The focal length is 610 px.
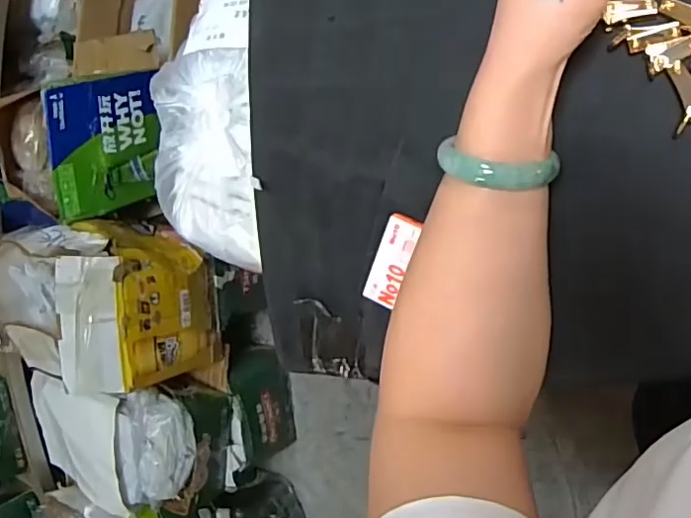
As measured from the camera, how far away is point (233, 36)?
0.44 metres

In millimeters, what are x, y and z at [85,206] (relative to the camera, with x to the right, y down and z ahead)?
(-452, -67, 969)

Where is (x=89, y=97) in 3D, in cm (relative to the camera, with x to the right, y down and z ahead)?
(-44.0, -23.4, 92.1)

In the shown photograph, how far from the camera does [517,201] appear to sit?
281mm

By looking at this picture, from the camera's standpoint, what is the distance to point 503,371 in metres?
0.28

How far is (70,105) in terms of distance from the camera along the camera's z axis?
0.91 m

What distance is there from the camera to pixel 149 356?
3.107ft

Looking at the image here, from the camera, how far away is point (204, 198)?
0.48 metres

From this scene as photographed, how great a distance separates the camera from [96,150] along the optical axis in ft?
3.13

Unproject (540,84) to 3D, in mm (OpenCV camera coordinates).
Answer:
(89, -81, 261)

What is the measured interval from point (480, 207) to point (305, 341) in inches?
6.76

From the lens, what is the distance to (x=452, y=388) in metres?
0.28

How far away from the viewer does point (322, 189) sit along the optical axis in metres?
0.38

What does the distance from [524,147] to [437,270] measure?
7.2 centimetres

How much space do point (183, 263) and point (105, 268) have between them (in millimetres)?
180
